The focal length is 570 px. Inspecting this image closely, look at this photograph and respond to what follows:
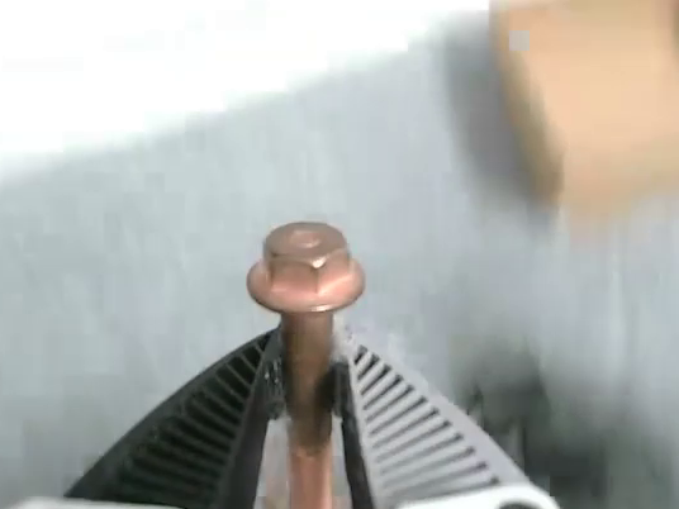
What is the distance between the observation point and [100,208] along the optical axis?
0.39 m

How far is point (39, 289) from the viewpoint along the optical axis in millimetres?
366

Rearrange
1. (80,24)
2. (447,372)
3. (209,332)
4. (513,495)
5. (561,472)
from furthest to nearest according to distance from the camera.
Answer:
(80,24)
(209,332)
(447,372)
(561,472)
(513,495)

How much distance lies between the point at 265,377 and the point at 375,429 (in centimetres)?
2.6

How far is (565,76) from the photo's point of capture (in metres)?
0.38

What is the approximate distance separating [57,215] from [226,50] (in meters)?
0.18

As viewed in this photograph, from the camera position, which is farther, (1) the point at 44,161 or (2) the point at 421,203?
(1) the point at 44,161

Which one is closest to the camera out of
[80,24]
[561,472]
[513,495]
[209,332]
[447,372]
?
[513,495]

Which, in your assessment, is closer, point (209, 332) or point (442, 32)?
point (209, 332)

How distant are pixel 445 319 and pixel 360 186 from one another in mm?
105

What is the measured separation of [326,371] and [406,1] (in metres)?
0.39

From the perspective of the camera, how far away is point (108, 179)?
40.4cm

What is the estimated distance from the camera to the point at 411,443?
0.306ft

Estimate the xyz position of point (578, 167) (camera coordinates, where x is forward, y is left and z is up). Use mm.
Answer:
(318, -131, 48)

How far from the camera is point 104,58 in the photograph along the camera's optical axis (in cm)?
42.1

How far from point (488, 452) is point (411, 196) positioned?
0.895ft

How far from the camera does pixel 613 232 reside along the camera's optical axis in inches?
12.58

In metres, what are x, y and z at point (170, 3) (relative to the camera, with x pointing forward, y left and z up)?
(0.401, 0.119, 0.177)

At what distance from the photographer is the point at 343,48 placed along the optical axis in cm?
42.8

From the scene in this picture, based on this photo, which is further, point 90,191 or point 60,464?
point 90,191

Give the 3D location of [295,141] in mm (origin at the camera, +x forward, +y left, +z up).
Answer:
(392, 30, 78)

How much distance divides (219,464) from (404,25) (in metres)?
0.40

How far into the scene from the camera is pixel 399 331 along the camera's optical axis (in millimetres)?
310
